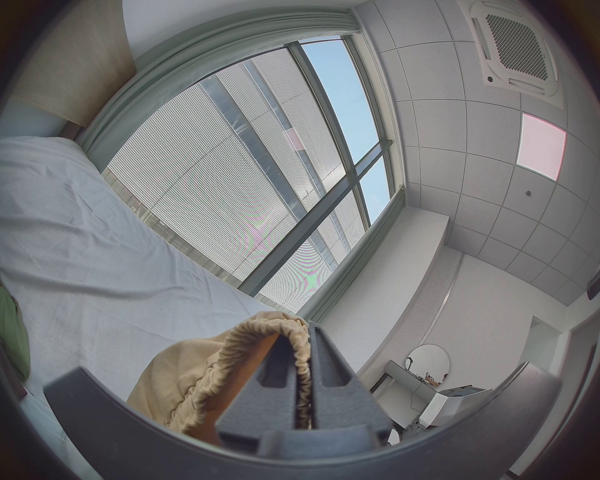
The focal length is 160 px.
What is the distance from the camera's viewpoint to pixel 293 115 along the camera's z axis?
113.0cm

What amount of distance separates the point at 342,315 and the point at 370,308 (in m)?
0.354

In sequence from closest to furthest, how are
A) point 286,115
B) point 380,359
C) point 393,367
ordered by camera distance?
point 286,115 < point 393,367 < point 380,359

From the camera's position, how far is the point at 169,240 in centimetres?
88.8

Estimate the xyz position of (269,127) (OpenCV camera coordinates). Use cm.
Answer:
(-22.9, -85.9, 106.3)

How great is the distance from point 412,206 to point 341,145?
1.850 metres

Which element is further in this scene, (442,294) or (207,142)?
(442,294)

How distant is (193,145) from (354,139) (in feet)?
5.475

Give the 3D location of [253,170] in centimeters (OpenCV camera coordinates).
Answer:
(-33.9, -52.3, 111.5)

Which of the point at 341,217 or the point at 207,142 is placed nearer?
the point at 207,142

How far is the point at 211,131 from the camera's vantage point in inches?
32.95

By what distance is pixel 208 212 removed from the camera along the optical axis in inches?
39.92

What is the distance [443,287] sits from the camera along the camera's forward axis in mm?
2028

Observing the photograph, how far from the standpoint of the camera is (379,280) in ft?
6.483

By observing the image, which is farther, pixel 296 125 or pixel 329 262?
pixel 329 262

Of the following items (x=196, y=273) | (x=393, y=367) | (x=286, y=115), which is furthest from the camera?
(x=393, y=367)

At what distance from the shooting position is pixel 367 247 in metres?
2.069

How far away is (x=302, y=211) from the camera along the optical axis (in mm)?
1538

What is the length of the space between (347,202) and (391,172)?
45.45 inches

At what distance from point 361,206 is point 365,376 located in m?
2.414

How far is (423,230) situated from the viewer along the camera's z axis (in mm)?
2087

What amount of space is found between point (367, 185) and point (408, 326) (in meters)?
2.171

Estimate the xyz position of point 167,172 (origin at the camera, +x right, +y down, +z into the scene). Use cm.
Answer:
(-79.7, -41.4, 75.7)
